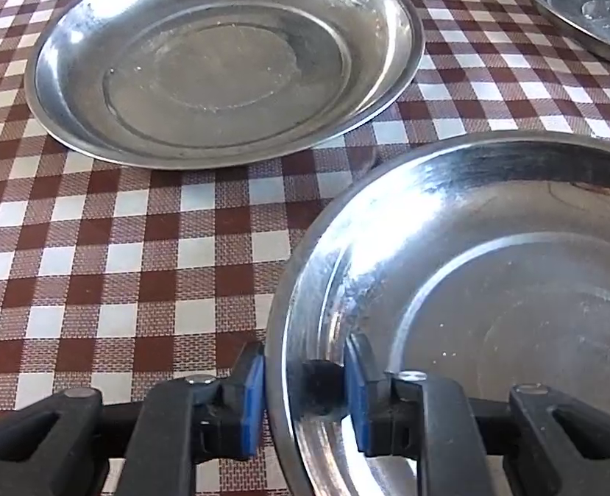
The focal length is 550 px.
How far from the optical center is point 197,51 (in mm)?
301

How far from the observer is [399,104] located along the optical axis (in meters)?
0.273

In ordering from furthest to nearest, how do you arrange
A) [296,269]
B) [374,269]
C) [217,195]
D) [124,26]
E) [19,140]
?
[124,26], [19,140], [217,195], [374,269], [296,269]

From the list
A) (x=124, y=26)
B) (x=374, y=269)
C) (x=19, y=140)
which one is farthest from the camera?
(x=124, y=26)

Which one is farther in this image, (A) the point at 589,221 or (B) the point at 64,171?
(B) the point at 64,171

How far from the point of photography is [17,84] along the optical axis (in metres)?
0.290

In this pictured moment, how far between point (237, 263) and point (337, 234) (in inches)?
2.26

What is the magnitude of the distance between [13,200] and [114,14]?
0.143 meters

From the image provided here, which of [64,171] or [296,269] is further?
[64,171]

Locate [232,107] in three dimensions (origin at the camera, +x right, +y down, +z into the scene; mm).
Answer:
(-37, -71, 271)

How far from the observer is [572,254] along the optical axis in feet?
0.632

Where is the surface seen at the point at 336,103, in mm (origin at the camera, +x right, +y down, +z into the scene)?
(16, -73, 270)

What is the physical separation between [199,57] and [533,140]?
0.193m

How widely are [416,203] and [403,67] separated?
0.092m

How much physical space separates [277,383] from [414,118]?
0.175 m

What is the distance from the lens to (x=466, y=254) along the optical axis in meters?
0.195

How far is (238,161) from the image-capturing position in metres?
0.220

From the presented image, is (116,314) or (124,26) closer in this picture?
(116,314)

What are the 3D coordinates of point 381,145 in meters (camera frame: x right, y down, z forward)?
(0.036, -0.049, 0.256)

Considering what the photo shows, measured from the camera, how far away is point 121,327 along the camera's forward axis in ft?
0.657

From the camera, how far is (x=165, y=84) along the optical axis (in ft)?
0.931

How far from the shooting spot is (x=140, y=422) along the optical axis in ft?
0.271
